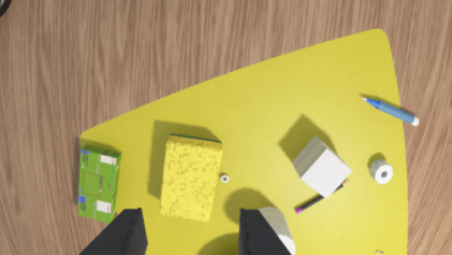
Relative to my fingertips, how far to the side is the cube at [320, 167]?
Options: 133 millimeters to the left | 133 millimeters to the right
133 millimeters to the right
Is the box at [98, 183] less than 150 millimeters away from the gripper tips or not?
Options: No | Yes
No
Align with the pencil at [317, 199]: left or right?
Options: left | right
right
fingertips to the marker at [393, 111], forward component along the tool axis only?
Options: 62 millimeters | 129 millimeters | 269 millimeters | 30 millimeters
269 millimeters
